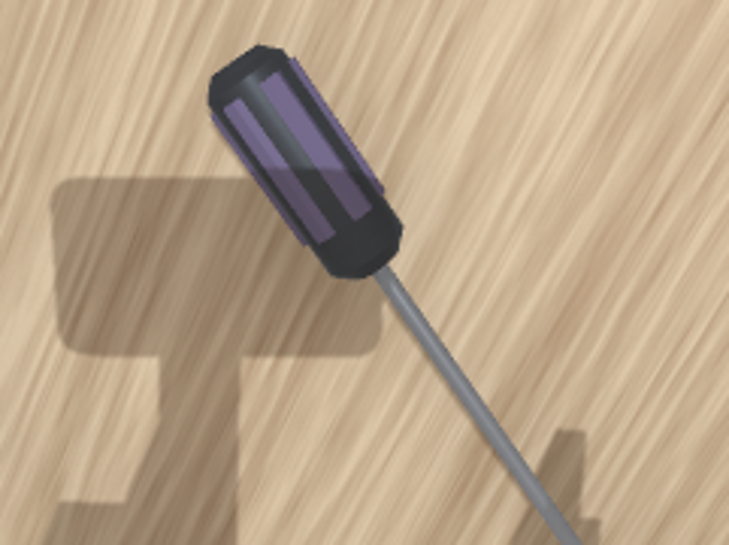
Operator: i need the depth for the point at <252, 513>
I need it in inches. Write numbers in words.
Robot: nine inches
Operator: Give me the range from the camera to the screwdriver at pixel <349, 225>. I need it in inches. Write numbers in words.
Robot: seven inches
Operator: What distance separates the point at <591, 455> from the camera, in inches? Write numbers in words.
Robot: eight inches
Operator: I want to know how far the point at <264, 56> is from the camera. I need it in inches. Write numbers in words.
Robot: seven inches
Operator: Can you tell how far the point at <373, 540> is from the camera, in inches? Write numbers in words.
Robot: nine inches
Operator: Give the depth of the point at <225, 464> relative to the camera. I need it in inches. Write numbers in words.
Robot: nine inches
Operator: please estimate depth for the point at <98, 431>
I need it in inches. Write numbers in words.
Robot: nine inches
